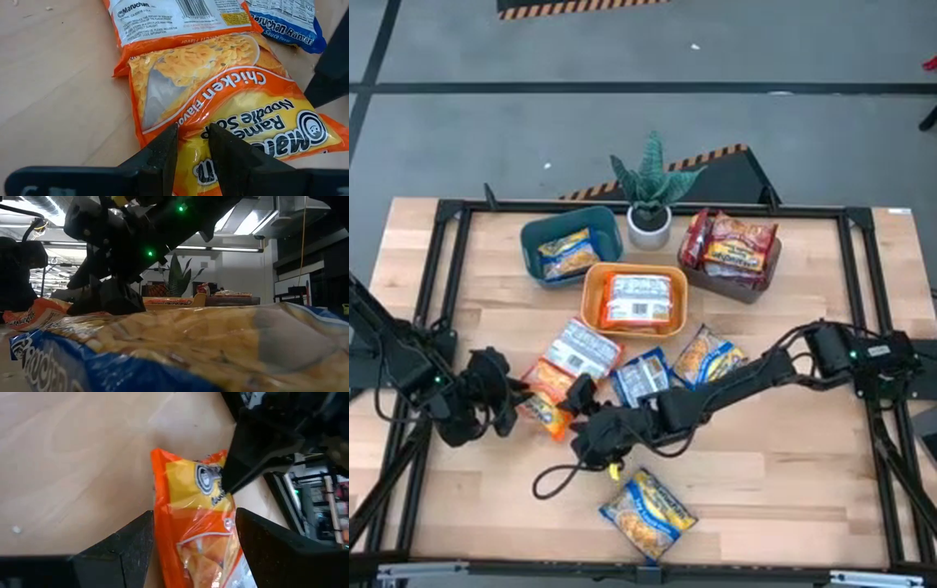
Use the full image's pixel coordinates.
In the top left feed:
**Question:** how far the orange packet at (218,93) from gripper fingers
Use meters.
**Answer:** 0.028 meters

